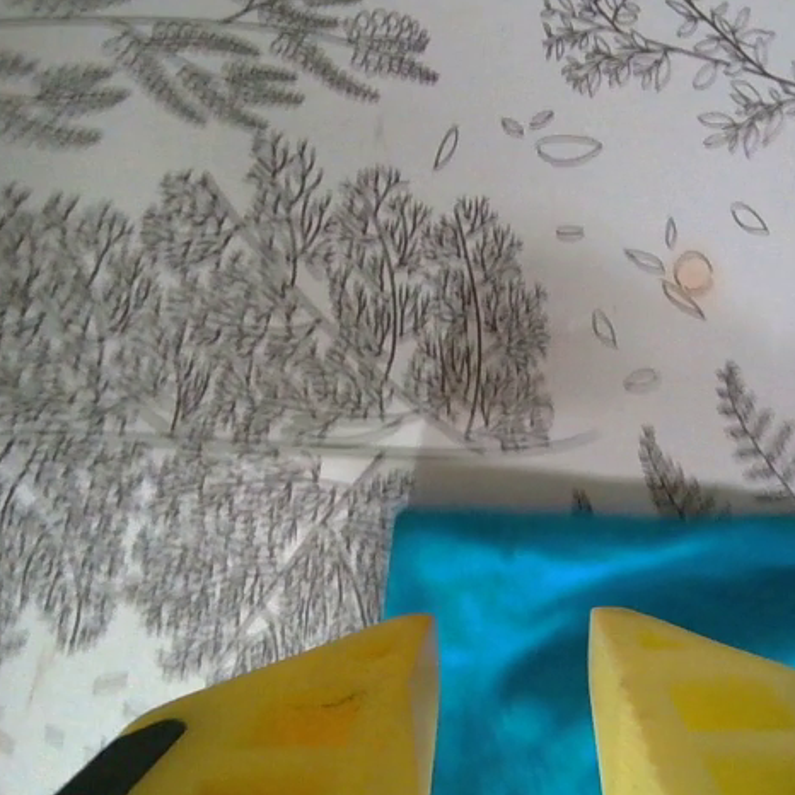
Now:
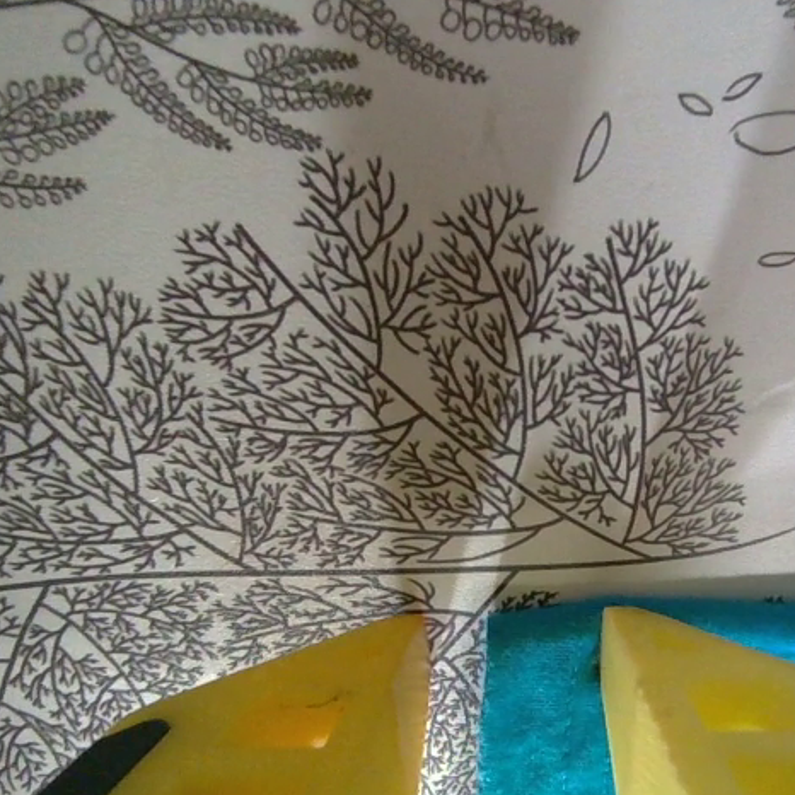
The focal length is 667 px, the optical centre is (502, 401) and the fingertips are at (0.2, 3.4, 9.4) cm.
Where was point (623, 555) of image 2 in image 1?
[464, 443]
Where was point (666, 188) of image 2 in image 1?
[493, 179]
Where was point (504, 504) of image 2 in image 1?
[377, 394]
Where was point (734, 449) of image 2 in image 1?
[544, 366]
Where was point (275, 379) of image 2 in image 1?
[218, 283]
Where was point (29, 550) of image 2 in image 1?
[7, 403]
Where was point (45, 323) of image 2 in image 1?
[54, 228]
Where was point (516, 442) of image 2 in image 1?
[388, 346]
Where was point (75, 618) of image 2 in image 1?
[33, 466]
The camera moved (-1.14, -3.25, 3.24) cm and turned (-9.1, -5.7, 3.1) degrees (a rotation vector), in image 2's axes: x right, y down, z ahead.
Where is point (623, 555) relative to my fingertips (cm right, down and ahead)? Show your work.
Match in image 1: (464, 443)
Lens distortion: small
Without the rotation = (464, 443) rotated by (9.1, 5.7, -3.1) degrees = (530, 337)
Disparity in y = 337 − 555 = -218 px
Pixels from centre = 337 − 401 = -64 px
Depth = (focal length × move down − pixels from centre × move ahead) / disparity = (667 × (-3.25) − (-64) × 3.24) / (-218) = (-2167.75 − (-207.36)) / (-218) = -1960.39 / (-218) = 9.0 cm
Right of the camera = (x − centre x) × depth / focal length = (623 − 502) × 9.0 / 667 = 1.6 cm
Down from the camera = (y − centre y) × depth / focal length = (555 − 401) × 9.0 / 667 = 2.1 cm
Offset = (right, down, depth) − fingertips = (1.6, 2.1, 9.0) − (0.2, 3.4, 9.4) = (1.4, -1.3, -0.4) cm
Is that point where the fingertips would close? maybe
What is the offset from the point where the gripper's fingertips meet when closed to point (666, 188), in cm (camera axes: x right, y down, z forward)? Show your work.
Match in image 1: (493, 179)
Lens distortion: small
Without the rotation = (493, 179) rotated by (9.1, 5.7, -3.1) degrees = (545, 52)
Disparity in y = 52 − 188 = -136 px
Pixels from centre = 52 − 401 = -349 px
Depth = (focal length × move down − pixels from centre × move ahead) / disparity = (667 × (-3.25) − (-349) × 3.24) / (-136) = (-2167.75 − (-1130.76)) / (-136) = -1036.99 / (-136) = 7.6 cm
Right of the camera = (x − centre x) × depth / focal length = (666 − 502) × 7.6 / 667 = 1.9 cm
Down from the camera = (y − centre y) × depth / focal length = (188 − 401) × 7.6 / 667 = -2.4 cm
Offset = (right, down, depth) − fingertips = (1.9, -2.4, 7.6) − (0.2, 3.4, 9.4) = (1.7, -5.8, -1.8) cm
Is that point where the fingertips would close? no
